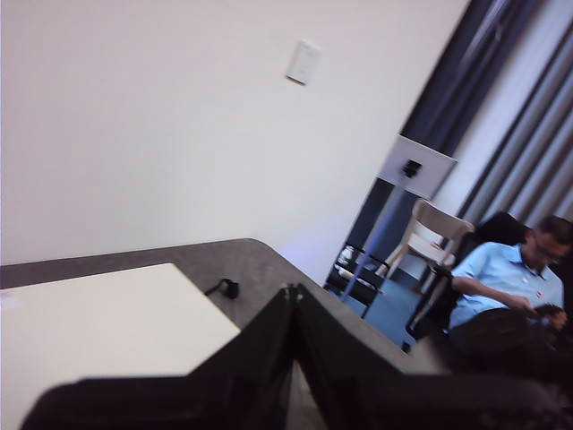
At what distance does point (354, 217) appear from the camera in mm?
1705

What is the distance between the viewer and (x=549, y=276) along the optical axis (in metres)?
2.012

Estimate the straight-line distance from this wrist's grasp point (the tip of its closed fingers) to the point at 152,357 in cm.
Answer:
29.6

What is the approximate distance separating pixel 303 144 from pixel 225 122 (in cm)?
31.6

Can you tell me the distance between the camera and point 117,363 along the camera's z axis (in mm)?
355

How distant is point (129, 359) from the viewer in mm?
364

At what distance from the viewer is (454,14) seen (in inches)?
56.36

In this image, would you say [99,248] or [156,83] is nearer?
[156,83]

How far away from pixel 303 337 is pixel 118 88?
72.1 centimetres

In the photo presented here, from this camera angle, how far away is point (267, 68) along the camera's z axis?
93.9cm

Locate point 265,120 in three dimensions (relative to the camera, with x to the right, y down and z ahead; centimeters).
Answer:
(-7.1, -23.8, 101.8)

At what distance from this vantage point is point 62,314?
0.377m

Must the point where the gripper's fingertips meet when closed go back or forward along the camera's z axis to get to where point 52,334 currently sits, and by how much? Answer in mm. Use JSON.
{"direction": "forward", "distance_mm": 220}

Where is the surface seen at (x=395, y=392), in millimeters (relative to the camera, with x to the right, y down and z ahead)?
(13, 23, 54)

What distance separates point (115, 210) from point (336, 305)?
571 millimetres

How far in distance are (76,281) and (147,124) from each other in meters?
0.433

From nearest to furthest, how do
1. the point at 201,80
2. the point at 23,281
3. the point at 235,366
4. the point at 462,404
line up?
the point at 462,404, the point at 235,366, the point at 23,281, the point at 201,80

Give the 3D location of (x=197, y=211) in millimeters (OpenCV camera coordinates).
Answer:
(-238, -9, 1004)

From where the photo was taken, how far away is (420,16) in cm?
128.6

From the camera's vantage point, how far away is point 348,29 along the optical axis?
1.078 meters

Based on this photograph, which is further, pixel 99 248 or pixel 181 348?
pixel 99 248

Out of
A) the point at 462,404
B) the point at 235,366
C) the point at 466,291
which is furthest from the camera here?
the point at 466,291

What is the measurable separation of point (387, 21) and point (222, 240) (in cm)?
78.8

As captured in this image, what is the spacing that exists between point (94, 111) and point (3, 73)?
0.144 m

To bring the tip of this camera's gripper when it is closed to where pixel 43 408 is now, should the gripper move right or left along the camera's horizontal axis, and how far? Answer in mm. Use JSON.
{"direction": "left", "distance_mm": 32}

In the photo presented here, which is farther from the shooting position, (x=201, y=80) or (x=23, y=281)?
(x=201, y=80)

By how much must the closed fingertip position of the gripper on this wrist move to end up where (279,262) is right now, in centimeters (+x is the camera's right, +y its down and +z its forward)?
(-3.9, 10.6, 100.2)
